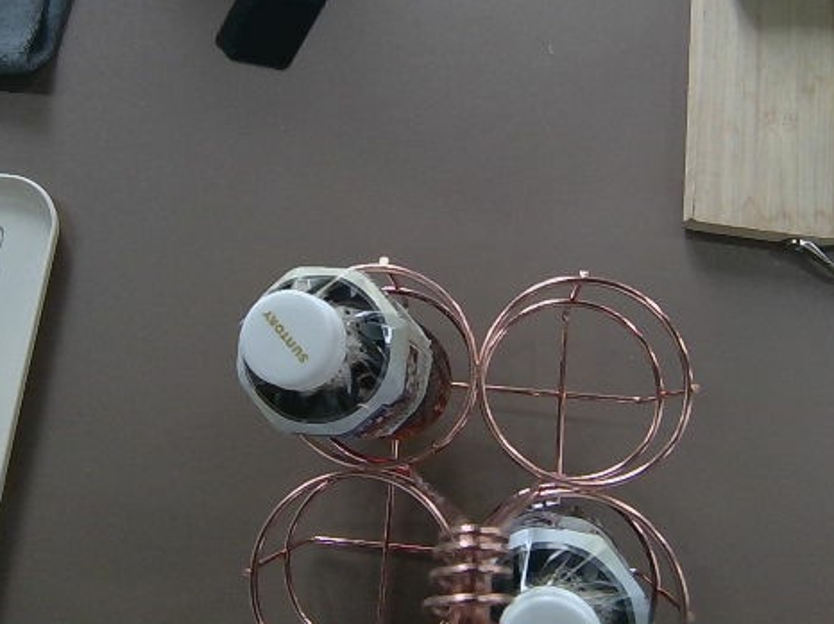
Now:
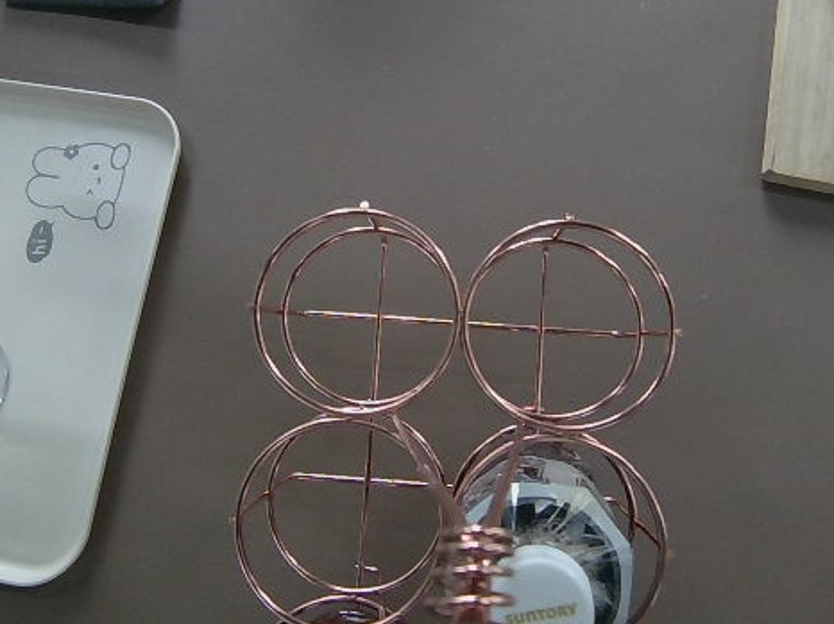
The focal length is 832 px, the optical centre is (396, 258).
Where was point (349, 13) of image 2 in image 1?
[240, 70]
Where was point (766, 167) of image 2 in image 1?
[688, 214]
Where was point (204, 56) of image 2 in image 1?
[83, 124]
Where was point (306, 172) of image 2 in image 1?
[200, 246]
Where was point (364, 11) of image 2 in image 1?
[256, 67]
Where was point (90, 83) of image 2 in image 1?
out of view
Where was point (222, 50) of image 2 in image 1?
[103, 117]
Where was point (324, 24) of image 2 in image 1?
[214, 83]
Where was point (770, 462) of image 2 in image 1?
[712, 533]
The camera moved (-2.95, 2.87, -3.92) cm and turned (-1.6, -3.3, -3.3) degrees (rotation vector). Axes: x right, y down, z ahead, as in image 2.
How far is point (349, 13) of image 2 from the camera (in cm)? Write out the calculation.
Match in image 1: (240, 70)
Lens distortion: small
Corrected for the turn = (240, 70) rotated by (1.6, 3.3, 3.3) degrees = (300, 40)
Shift in x = 300 − 349 = -49 px
Pixels from centre = 300 − 396 = -96 px
Depth = (focal length × move right − pixels from centre × move ahead) ÷ shift = (832 × (-2.95) − (-96) × (-3.92)) ÷ (-49) = (-2454.4 − 376.32) ÷ (-49) = -2830.72 ÷ (-49) = 57.8 cm
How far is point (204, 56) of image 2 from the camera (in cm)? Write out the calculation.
Match in image 1: (83, 124)
Lens distortion: small
Corrected for the turn = (83, 124) rotated by (1.6, 3.3, 3.3) degrees = (144, 87)
Shift in x = 144 − 204 = -60 px
Pixels from centre = 144 − 396 = -252 px
Depth = (focal length × move right − pixels from centre × move ahead) ÷ shift = (832 × (-2.95) − (-252) × (-3.92)) ÷ (-60) = (-2454.4 − 987.84) ÷ (-60) = -3442.24 ÷ (-60) = 57.4 cm
